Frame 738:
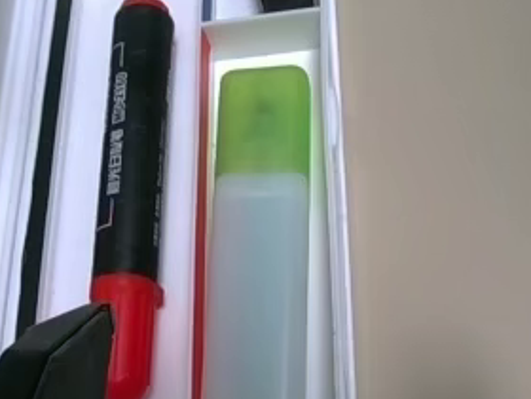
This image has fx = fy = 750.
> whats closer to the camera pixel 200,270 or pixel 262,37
pixel 200,270
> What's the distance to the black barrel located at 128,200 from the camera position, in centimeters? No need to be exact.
21
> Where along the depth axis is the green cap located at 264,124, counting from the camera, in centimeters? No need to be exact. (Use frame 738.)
22
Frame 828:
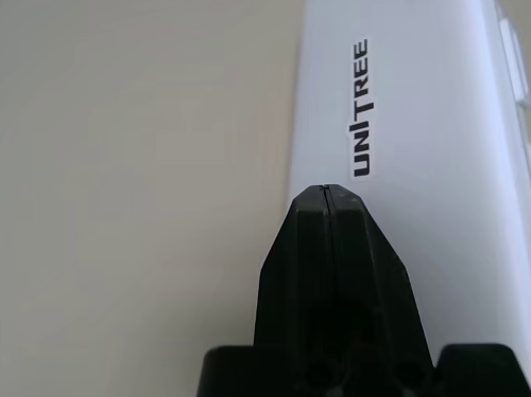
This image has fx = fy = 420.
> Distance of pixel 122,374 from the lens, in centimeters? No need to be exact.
17
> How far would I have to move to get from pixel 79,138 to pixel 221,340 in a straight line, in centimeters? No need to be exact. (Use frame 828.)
13
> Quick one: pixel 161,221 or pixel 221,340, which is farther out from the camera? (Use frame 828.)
pixel 161,221
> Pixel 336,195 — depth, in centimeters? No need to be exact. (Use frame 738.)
21
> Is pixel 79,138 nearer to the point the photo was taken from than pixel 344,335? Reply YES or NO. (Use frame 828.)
NO.
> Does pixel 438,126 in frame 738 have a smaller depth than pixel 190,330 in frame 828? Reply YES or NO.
NO.
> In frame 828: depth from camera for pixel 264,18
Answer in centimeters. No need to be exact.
24
